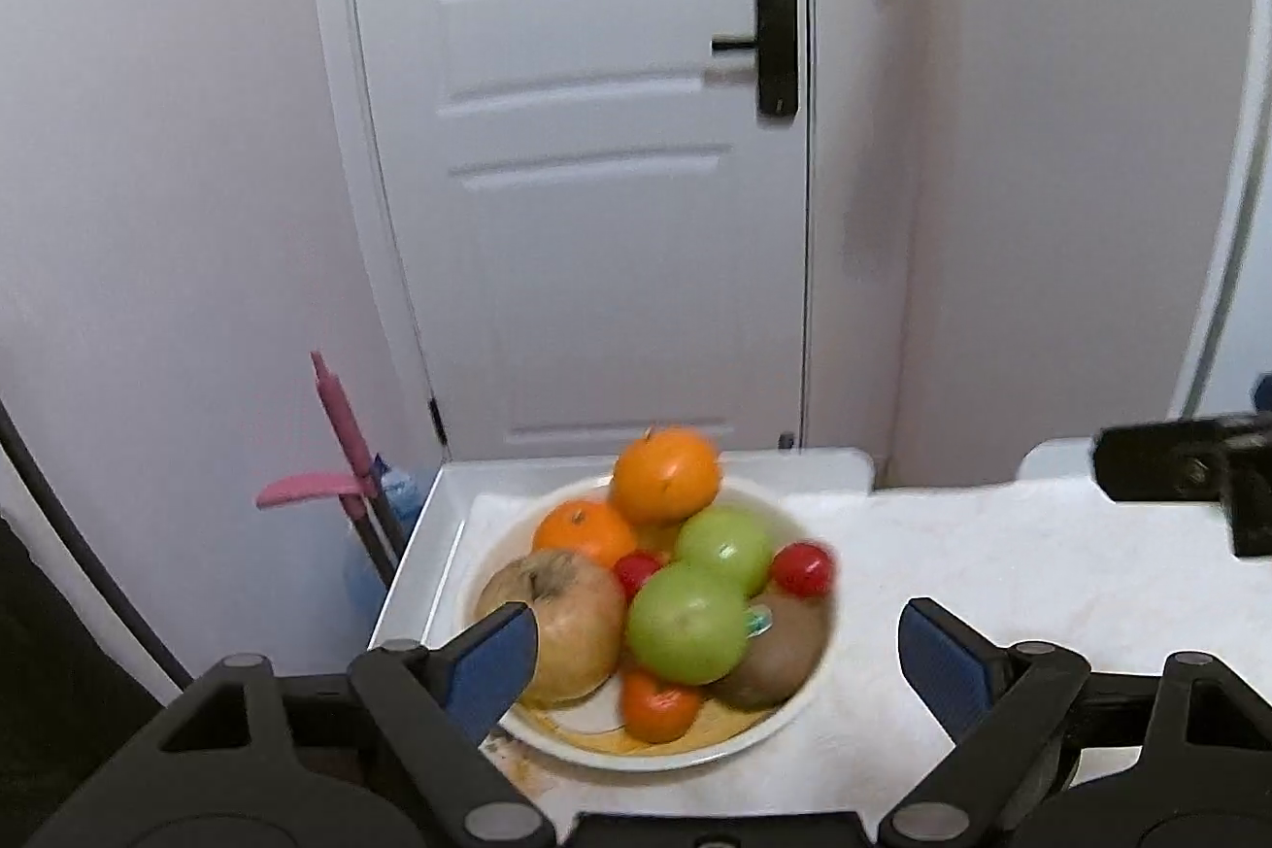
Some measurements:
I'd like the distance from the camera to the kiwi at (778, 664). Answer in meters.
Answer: approximately 0.312 meters
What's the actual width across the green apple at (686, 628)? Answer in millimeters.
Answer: approximately 52 millimeters
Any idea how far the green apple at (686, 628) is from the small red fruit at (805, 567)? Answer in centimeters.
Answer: approximately 8.3 centimeters
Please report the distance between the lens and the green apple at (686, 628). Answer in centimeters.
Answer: approximately 29.1 centimeters
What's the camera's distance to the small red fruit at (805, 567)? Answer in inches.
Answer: approximately 13.8 inches
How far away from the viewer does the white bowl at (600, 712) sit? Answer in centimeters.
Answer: approximately 32.9 centimeters
